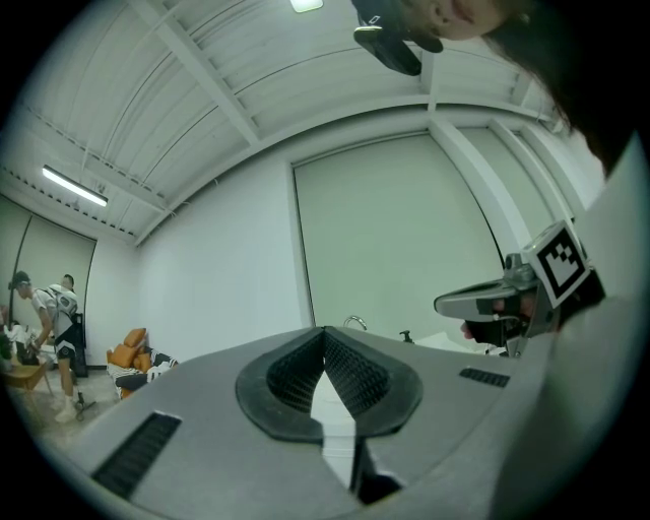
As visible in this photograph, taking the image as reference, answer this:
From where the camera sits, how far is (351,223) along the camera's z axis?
1168mm

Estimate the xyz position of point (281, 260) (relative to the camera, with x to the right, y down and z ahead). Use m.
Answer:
(-0.289, 0.030, 1.047)

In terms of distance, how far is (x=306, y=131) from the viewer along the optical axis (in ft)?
4.737

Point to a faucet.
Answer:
(353,321)

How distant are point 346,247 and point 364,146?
1160 millimetres

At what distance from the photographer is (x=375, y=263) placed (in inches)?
40.84

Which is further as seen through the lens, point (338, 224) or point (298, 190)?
point (298, 190)

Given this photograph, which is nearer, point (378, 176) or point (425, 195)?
point (425, 195)

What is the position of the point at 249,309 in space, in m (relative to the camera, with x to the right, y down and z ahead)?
(-0.542, 0.391, 1.027)

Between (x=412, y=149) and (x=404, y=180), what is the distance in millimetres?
467

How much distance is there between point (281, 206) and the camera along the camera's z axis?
46.97 inches

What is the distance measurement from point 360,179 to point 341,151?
0.467 metres

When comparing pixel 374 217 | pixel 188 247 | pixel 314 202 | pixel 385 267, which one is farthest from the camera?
pixel 188 247

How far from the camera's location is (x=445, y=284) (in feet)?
2.859

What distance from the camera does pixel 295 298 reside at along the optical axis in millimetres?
941

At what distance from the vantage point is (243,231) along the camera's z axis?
1256mm

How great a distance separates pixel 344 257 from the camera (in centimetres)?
110.7

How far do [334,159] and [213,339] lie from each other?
81.10 inches
